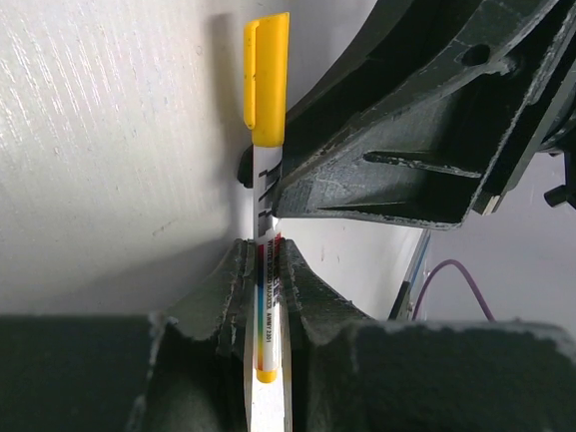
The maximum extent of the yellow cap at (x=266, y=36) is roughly 4 centimetres.
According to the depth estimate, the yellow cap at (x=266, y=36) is 12 centimetres from the camera.
